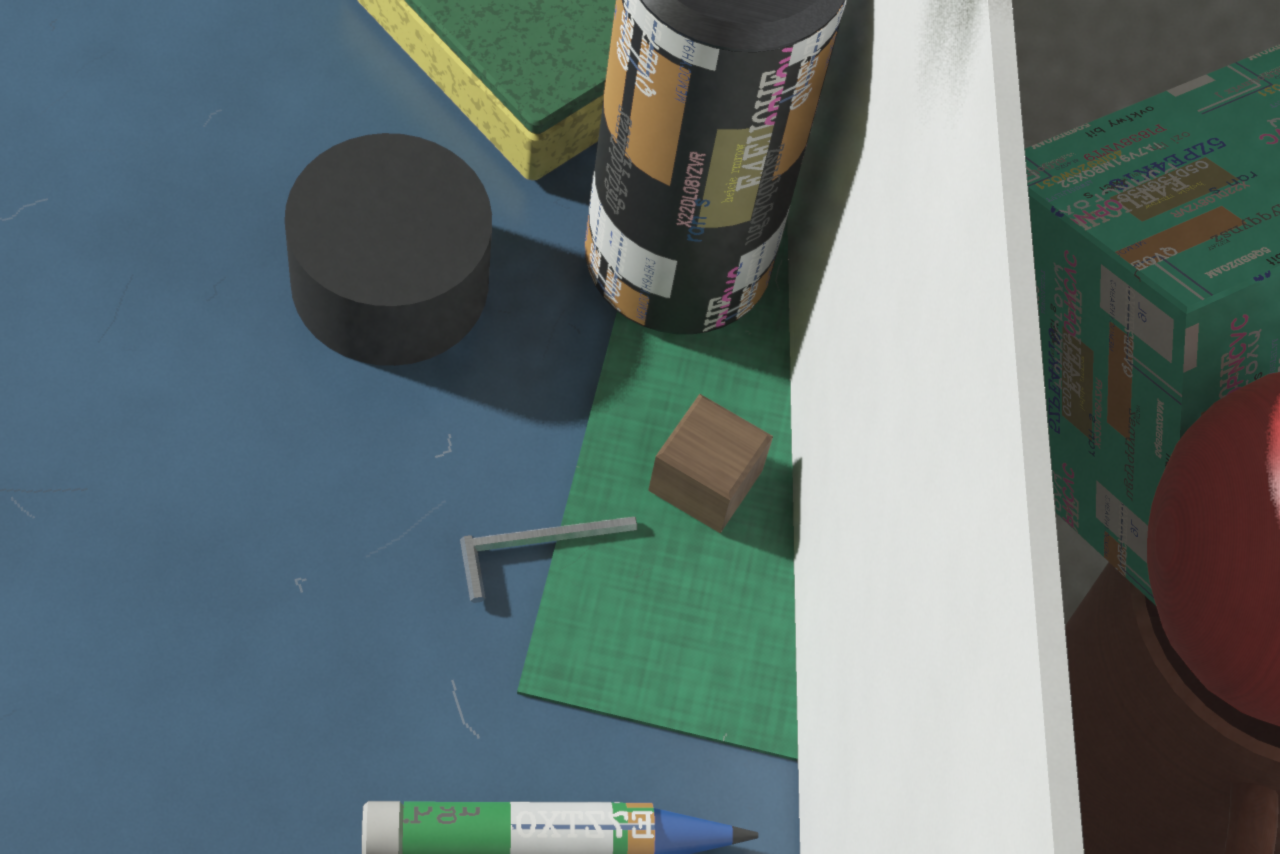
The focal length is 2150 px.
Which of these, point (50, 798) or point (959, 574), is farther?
point (50, 798)

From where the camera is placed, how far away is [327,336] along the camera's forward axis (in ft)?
1.911

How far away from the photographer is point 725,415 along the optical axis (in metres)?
0.562

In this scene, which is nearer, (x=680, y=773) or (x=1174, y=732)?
(x=1174, y=732)

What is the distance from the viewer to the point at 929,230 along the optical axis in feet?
1.373

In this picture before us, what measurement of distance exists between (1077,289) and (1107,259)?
16mm

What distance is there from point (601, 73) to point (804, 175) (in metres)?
0.064

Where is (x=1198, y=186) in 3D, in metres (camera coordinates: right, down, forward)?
(0.109, -0.047, 0.420)

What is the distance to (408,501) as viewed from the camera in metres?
0.569

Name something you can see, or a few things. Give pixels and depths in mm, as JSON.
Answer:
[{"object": "marker", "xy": [538, 829], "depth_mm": 514}, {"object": "hex key", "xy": [530, 538], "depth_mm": 561}]

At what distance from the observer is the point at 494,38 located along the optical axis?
604 mm

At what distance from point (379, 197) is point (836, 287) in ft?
0.427

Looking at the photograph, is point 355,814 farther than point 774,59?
Yes

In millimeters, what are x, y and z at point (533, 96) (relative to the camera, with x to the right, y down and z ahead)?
(-29, -91, 596)

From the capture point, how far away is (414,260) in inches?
22.31

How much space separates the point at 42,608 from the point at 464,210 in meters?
0.150

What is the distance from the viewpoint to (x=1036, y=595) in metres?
0.325

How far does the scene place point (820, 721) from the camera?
20.19 inches
